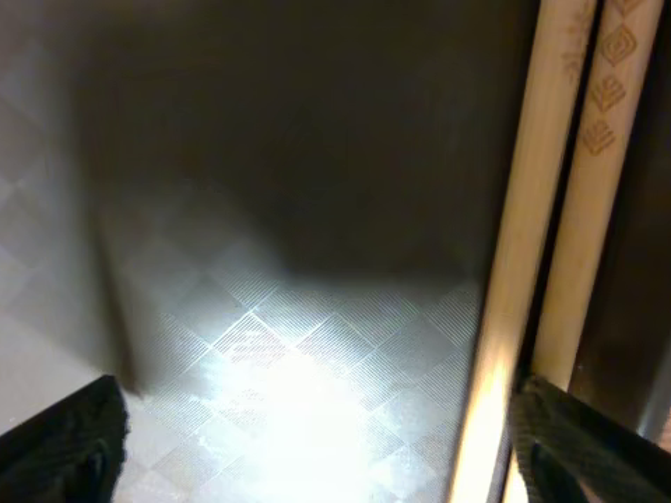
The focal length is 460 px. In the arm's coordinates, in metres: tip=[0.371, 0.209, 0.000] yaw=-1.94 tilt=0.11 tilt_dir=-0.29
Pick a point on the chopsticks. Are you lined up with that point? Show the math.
Chopsticks: at (540, 210)
Where the gripper would land: (307, 388)
Gap right in the picture ≈ 0.043 m
Gap up in the picture ≈ 0.044 m
Picture right, in the arm's axes = (cos(yaw), sin(yaw)) = (cos(-1.94), sin(-1.94)) = (-0.361, -0.933)
Picture up, in the arm's axes = (-sin(yaw), cos(yaw)) = (0.933, -0.361)
Move = gap right · picture right + gap up · picture up = 0.043 · (-0.361, -0.933) + 0.044 · (0.933, -0.361) = (0.026, -0.056) m
Target = tip + move = (0.371, 0.209) + (0.026, -0.056) = (0.397, 0.153) m
Length of the move = √(0.026² + (-0.056)²) = 0.062 m
Lined up (within 0.02 m)? 0.062 ≥ 0.02, so no
